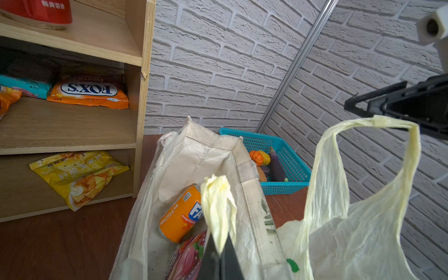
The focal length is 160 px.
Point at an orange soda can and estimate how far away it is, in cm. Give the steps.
Pixel: (182, 215)
Opposite edges: (173, 204), (195, 223)
Span in the image = √((195 - 173)² + (223 - 204)²) = 29 px
Physical span ≈ 5.3 cm
Depth = focal length × physical span / span in the image = 160 × 5.3 / 29 = 29.2 cm
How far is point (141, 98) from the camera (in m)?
0.26
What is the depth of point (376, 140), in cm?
57.2
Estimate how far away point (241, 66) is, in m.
0.66
